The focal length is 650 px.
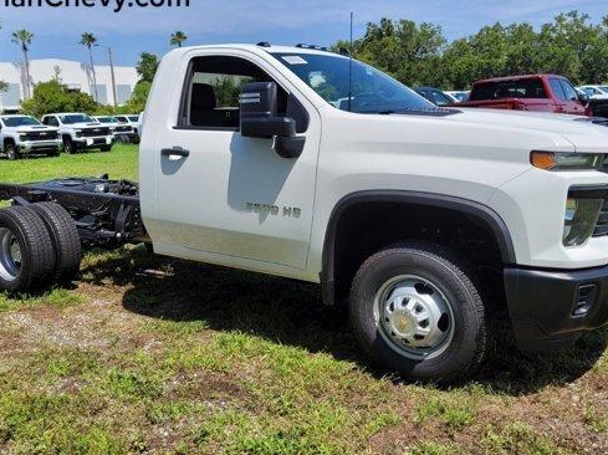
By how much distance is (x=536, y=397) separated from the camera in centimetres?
357

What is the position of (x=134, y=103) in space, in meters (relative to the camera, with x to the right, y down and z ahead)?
(-12.59, -9.21, 47.83)

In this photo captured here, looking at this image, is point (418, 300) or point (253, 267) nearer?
point (418, 300)

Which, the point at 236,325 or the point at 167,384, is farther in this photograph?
the point at 236,325

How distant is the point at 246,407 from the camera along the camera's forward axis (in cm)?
354

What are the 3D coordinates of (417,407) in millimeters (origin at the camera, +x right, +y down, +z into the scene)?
(599, 950, 3454)

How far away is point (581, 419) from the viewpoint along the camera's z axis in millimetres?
3318

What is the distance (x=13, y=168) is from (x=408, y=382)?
702 inches

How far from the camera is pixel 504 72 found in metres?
55.9

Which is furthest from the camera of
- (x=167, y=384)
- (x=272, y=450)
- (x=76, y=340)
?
(x=76, y=340)

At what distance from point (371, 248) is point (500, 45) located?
5899cm

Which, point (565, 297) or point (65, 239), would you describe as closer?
point (565, 297)

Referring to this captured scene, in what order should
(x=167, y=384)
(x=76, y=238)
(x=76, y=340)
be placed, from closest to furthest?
(x=167, y=384)
(x=76, y=340)
(x=76, y=238)

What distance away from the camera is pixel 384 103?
4.26m

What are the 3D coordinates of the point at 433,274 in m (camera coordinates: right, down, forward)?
(0.70, 0.25, 3.52)

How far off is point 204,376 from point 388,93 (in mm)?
2243

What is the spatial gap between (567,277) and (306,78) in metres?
1.98

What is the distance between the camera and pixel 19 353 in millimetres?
4320

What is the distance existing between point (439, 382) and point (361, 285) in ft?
2.28

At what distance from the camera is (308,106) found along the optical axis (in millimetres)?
3917

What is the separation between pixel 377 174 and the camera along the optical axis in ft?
11.9

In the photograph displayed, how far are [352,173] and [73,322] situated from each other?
259 centimetres

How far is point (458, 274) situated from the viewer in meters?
3.49
